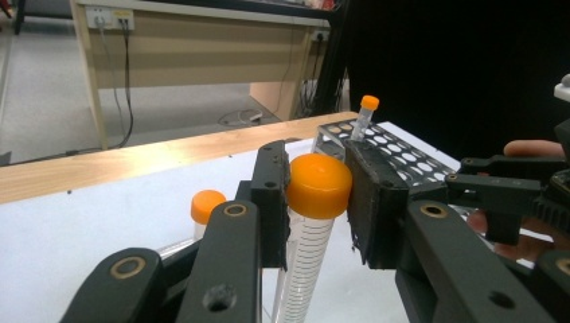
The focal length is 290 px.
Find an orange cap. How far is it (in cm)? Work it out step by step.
Position in the image: (319, 186)
Edges: (314, 218), (324, 154)
Span in the image = √((324 - 314)² + (218 - 154)²) = 65 px
Actual span ≈ 2.0 cm
Depth = focal length × actual span / span in the image = 290 × 2.0 / 65 = 8.9 cm
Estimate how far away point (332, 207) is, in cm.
8.8
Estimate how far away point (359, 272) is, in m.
0.30
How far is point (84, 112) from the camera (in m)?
1.80
